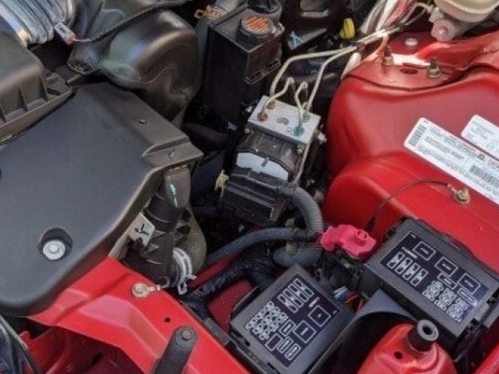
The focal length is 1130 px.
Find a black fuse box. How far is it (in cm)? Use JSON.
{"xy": [436, 282], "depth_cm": 139.9}
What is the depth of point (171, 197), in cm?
146.8
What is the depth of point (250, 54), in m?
1.63
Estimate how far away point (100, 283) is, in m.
1.42
